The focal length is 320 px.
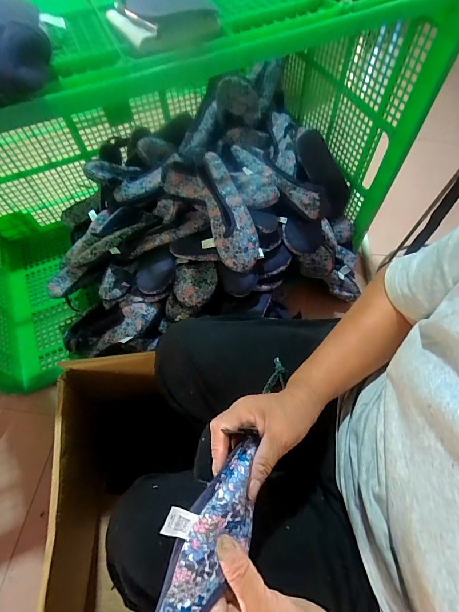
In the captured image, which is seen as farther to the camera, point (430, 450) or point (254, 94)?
point (254, 94)

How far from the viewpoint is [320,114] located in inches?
34.82

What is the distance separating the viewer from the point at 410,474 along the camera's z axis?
0.286 metres

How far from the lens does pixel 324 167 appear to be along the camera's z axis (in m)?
0.808

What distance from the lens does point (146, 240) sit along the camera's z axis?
81.2 cm

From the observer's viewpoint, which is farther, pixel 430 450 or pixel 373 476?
pixel 373 476

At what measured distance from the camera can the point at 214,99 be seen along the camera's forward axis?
86.5 centimetres

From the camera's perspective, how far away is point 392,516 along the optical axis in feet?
0.956

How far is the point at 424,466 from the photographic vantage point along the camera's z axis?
0.891ft

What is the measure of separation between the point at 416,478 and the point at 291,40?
514 millimetres

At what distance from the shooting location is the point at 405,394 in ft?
1.007

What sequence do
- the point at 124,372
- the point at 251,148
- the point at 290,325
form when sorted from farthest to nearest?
the point at 251,148, the point at 124,372, the point at 290,325

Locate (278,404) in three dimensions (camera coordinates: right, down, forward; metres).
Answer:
(0.053, 0.105, 0.346)

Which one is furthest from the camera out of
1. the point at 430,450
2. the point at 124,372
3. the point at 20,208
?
the point at 20,208

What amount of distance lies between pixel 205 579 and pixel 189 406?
22.6 cm

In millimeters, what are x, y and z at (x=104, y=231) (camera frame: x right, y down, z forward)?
(-343, -206, 880)

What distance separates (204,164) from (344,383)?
54.5 centimetres

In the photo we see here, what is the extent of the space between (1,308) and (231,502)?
90.0cm

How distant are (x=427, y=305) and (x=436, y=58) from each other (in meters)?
0.459

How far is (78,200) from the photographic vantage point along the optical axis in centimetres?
105.8

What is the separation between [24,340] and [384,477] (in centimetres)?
94.4

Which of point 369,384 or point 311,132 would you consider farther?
point 311,132

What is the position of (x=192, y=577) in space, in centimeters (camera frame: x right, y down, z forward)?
(-2.9, 21.7, 26.4)
